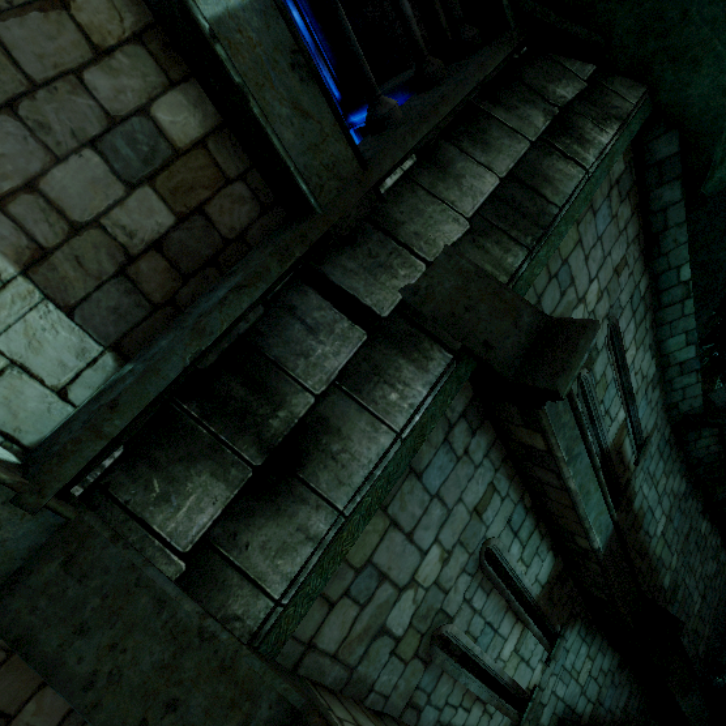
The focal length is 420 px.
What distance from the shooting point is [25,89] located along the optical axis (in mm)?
2318

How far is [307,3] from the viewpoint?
229 inches

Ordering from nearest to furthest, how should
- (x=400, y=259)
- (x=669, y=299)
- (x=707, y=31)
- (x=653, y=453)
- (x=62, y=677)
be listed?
(x=62, y=677)
(x=400, y=259)
(x=707, y=31)
(x=669, y=299)
(x=653, y=453)

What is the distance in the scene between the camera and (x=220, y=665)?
7.51 ft

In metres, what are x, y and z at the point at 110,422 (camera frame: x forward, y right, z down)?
(2.44, -1.49, 0.35)

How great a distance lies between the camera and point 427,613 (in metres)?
3.86

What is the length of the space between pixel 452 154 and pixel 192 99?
2.23 m

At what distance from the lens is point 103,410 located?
2.44m

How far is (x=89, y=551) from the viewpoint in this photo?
2.36 meters

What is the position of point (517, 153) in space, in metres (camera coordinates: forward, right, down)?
(3.99, 1.47, -2.00)

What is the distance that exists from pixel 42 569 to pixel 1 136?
2.42m

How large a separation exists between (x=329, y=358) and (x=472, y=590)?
3.03 meters

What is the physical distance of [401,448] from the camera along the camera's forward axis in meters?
2.98

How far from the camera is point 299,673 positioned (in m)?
2.95

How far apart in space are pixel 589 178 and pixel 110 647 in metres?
5.33

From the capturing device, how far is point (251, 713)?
224cm

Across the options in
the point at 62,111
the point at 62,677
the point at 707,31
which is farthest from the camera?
the point at 707,31

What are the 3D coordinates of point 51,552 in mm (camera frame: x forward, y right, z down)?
(2329, -1753, 1067)

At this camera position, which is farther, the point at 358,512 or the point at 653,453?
the point at 653,453

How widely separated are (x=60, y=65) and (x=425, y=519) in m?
4.03

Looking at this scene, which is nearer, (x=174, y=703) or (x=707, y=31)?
(x=174, y=703)

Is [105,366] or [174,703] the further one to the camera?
[105,366]

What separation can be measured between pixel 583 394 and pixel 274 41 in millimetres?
5209
